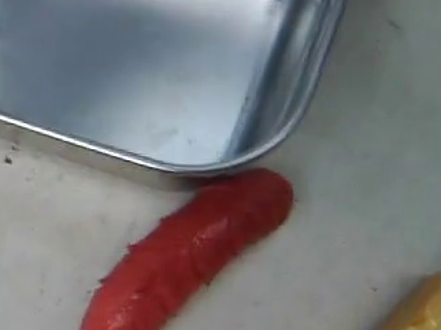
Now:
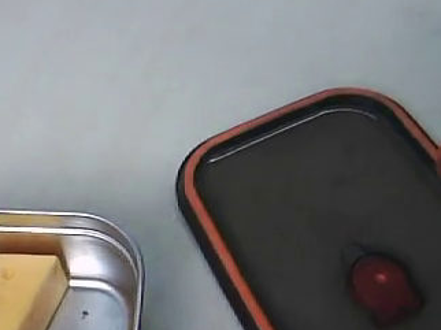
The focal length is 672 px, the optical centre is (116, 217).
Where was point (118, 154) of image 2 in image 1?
out of view
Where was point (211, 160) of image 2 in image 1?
out of view
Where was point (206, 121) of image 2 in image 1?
out of view
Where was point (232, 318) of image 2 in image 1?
out of view
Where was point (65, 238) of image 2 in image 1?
out of view
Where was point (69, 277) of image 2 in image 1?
out of view
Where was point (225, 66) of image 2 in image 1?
out of view
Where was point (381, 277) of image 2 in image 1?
out of view
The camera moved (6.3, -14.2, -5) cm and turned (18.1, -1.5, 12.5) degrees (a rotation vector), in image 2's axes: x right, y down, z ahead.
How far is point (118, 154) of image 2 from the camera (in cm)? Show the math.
Same point in image 1: out of view, so can't triangulate
Estimated depth ≈ 44.4 cm
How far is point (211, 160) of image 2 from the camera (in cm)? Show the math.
Same point in image 1: out of view, so can't triangulate
Estimated depth ≈ 43.1 cm
